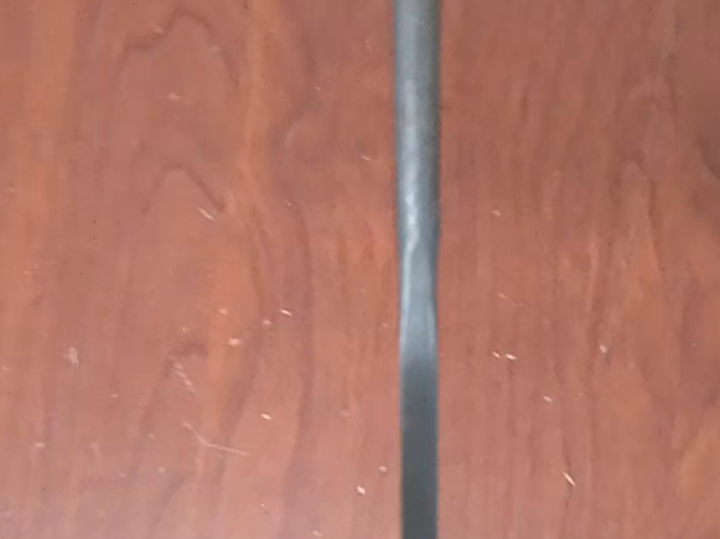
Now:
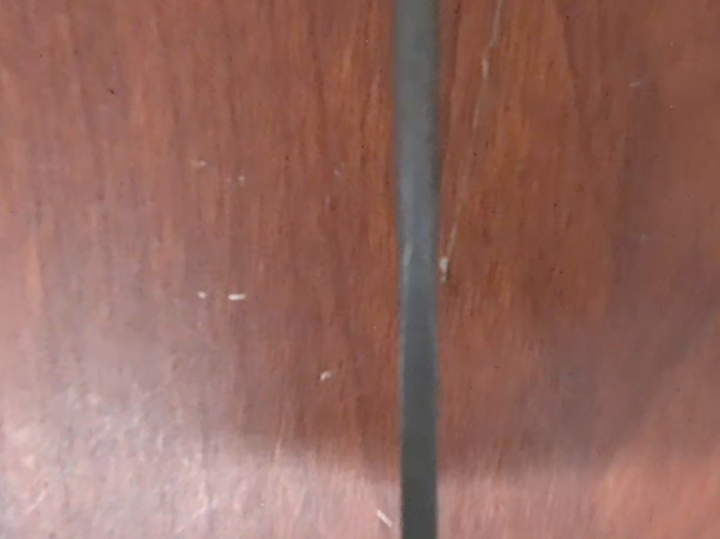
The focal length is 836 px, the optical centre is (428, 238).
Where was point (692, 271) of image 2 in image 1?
[717, 362]
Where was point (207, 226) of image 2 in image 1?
[506, 325]
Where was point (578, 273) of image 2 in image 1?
[665, 358]
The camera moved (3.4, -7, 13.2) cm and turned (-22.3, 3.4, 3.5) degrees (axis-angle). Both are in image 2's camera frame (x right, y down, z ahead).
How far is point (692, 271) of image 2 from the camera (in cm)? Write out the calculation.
Match in image 1: (717, 362)
Lens distortion: small, but non-square pixels can throw off triangulation
Depth by eye ~ 10.9 cm
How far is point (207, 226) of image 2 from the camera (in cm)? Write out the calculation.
Match in image 1: (506, 325)
Lens distortion: small
With the camera's turn undone = (506, 325) rotated by (22.3, -3.4, -3.5) degrees = (453, -11)
Parallax in x = 453 - 207 = 246 px
Pixels from centre = 453 - 428 = 25 px
Depth = (focal length * move right - pixels from centre * move ahead) / parallax = (836 * 3.4 - 25 * 13.2) / 246 = (2842.4 - 330) / 246 = 2512.4 / 246 = 10.2 cm
